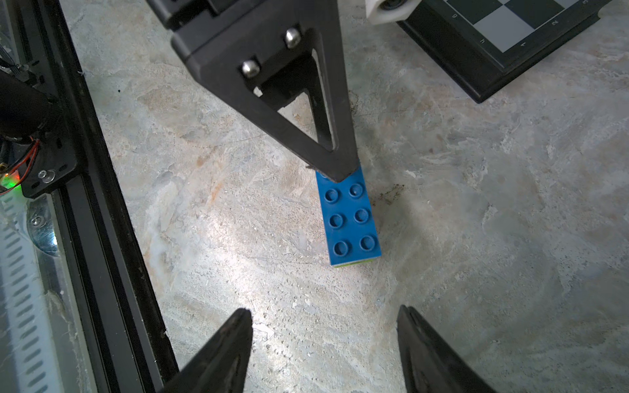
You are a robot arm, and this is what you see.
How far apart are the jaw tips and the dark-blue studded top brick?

roughly 7.2 centimetres

